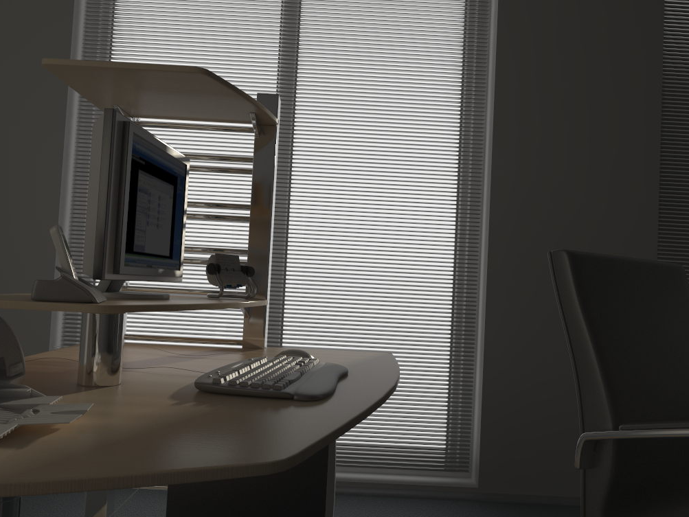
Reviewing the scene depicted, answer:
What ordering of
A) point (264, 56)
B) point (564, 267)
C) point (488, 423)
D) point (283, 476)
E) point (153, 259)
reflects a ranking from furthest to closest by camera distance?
point (264, 56)
point (488, 423)
point (283, 476)
point (153, 259)
point (564, 267)

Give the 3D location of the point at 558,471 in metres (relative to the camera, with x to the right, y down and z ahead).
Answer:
(0.99, 0.98, 2.81)

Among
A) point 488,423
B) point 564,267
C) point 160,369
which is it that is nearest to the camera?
point 564,267

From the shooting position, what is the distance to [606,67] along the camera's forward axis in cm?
290

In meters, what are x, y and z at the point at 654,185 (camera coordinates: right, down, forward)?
(1.46, -0.34, 2.88)

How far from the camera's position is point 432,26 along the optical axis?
3082mm

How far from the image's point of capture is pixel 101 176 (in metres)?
1.32

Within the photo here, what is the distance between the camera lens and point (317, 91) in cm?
296

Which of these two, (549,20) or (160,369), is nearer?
(160,369)

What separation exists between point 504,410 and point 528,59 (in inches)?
65.3

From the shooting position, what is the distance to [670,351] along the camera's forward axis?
1.33 m

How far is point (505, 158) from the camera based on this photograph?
2872 mm

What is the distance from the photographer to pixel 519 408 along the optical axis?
282 centimetres

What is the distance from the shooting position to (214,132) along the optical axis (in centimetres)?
292

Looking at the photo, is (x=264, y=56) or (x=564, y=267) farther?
(x=264, y=56)

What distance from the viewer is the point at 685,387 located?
1319mm

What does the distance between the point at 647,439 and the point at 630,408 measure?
78mm

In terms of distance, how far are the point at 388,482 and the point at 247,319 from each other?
1.30m

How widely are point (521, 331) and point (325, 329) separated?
94 cm

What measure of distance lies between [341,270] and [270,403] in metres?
1.82

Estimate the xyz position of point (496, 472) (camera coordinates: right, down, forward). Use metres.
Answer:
(0.70, 0.99, 2.81)

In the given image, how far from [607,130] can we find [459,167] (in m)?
0.71

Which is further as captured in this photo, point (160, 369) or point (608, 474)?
point (160, 369)
